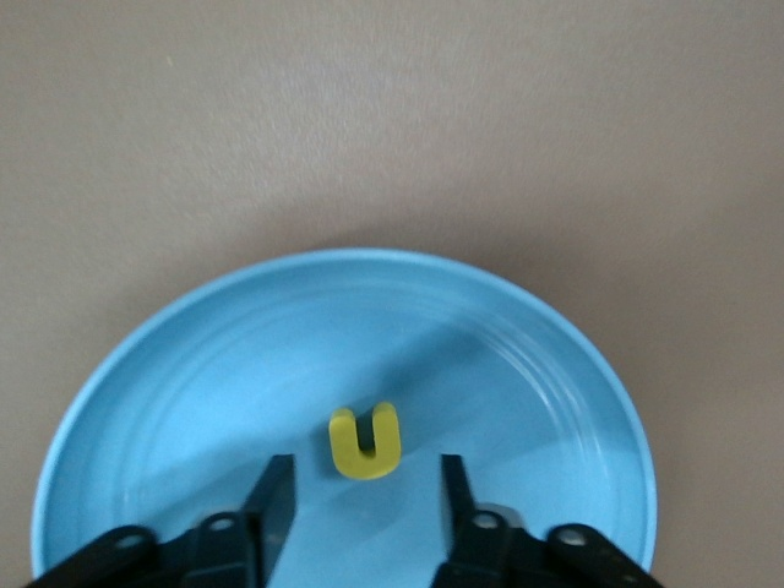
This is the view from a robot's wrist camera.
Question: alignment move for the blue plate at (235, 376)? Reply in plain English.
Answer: Needs 4 cm left and 4 cm up to point at the blue plate.

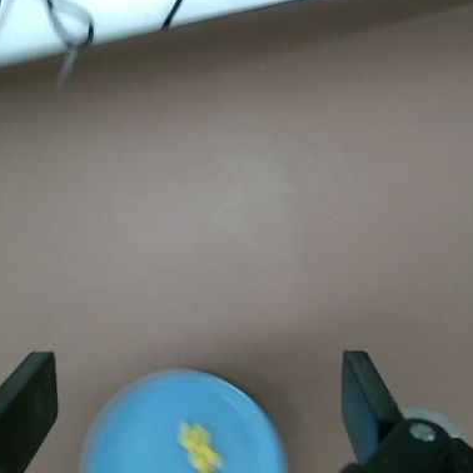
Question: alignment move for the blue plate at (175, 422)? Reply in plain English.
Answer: Needs 5 cm left and 22 cm down to point at the blue plate.

